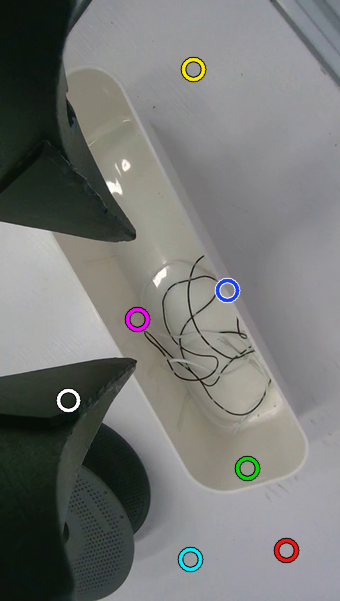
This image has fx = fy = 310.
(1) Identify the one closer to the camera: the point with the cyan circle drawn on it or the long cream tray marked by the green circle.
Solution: The long cream tray marked by the green circle.
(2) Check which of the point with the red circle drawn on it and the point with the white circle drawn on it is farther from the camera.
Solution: The point with the red circle drawn on it.
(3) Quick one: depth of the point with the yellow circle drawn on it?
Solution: Approx. 26.7 centimetres.
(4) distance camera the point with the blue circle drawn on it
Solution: Approx. 29.5 centimetres.
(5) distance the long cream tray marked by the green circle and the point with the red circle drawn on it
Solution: Approx. 19.0 centimetres.
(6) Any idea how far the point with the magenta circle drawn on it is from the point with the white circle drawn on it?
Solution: Approx. 22.6 centimetres.
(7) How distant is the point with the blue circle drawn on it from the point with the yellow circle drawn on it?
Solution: Approx. 19.9 centimetres.
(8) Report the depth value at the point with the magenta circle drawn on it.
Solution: Approx. 31.1 centimetres.
